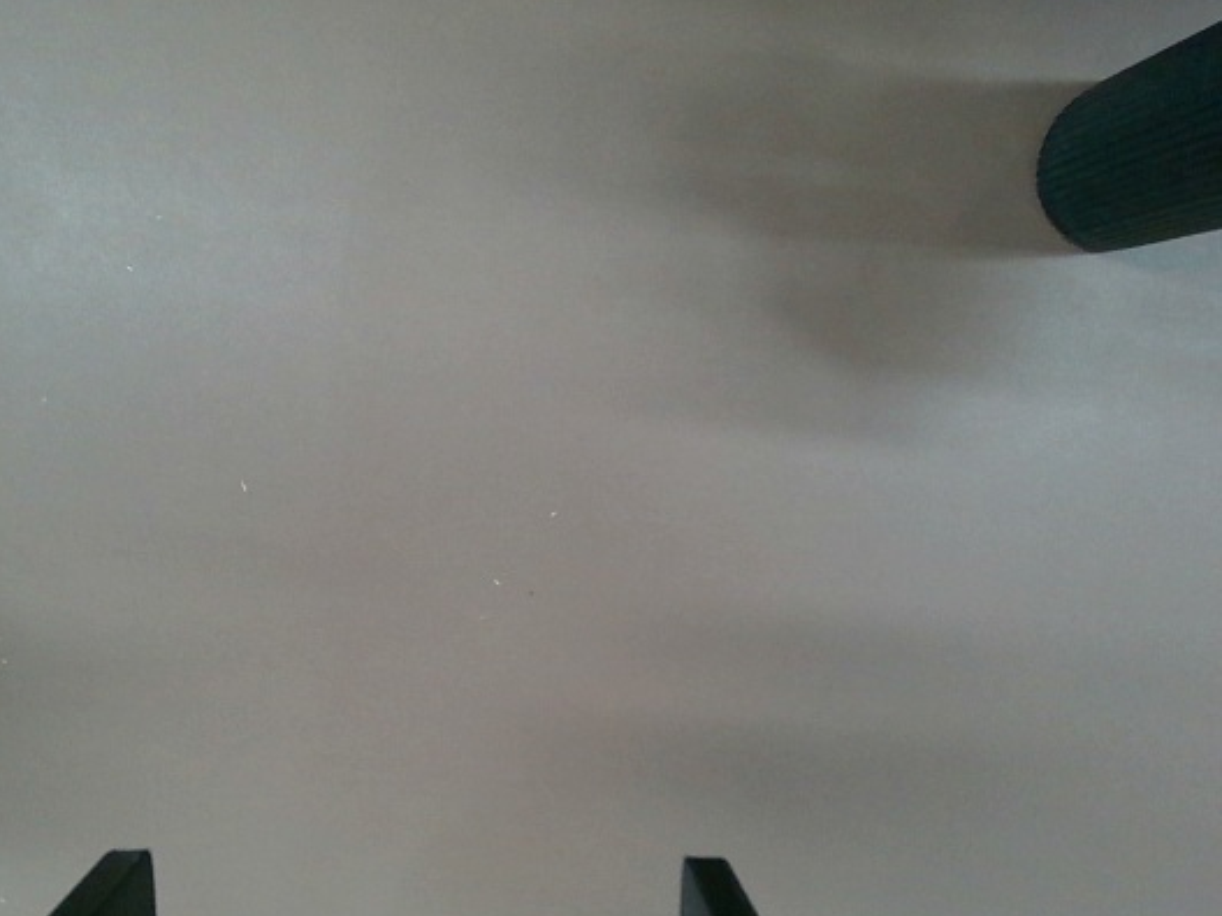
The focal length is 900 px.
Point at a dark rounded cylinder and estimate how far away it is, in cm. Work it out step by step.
Location: (1132, 154)
Endpoints: (1129, 68), (1129, 246)
Apparent span = 246 - 68 = 178 px
Real span ≈ 8.8 cm
Depth = focal length × real span / apparent span = 900 × 8.8 / 178 = 44.5 cm
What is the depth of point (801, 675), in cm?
57.9
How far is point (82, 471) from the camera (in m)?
0.55
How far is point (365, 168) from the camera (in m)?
0.52
